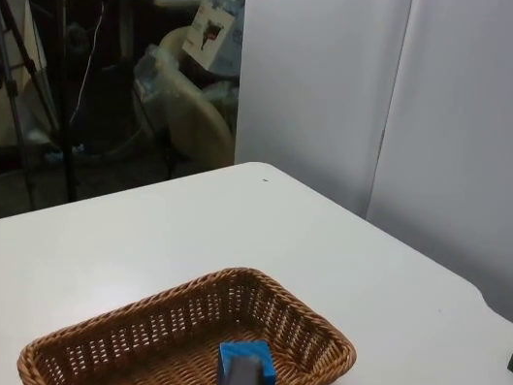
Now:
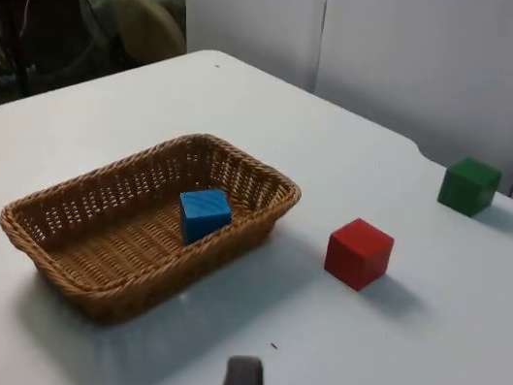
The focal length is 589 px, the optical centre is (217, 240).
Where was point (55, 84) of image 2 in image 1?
[100, 165]
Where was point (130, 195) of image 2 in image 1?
[164, 332]
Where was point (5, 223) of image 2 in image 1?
[23, 368]
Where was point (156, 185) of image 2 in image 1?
[193, 322]
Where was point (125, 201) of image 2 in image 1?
[158, 339]
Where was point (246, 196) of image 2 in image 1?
[292, 345]
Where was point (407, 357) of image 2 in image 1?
out of view
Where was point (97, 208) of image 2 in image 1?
[126, 347]
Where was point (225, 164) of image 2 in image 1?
[270, 305]
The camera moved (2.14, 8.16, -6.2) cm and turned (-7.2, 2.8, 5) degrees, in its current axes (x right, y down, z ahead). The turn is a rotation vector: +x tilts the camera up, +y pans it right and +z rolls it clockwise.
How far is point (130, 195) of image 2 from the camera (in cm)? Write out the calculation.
In image 1: (164, 332)
Lens distortion: small
Without the rotation = (164, 332) rotated by (7.2, -2.8, -5) degrees = (141, 263)
Shift in y = 263 − 195 = 68 px
Pixels from centre = 263 − 240 = 23 px
Depth = (focal length × move down − pixels from centre × move ahead) / shift = (589 × 8.16 − 23 × (-6.2)) / 68 = (4806.24 − (-142.6)) / 68 = 4948.84 / 68 = 72.8 cm
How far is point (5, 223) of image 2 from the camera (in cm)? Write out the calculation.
In image 1: (23, 368)
Lens distortion: small
Without the rotation = (23, 368) rotated by (7.2, -2.8, -5) degrees = (4, 311)
Shift in y = 311 − 223 = 88 px
Pixels from centre = 311 − 240 = 71 px
Depth = (focal length × move down − pixels from centre × move ahead) / shift = (589 × 8.16 − 71 × (-6.2)) / 88 = (4806.24 − (-440.2)) / 88 = 5246.44 / 88 = 59.6 cm
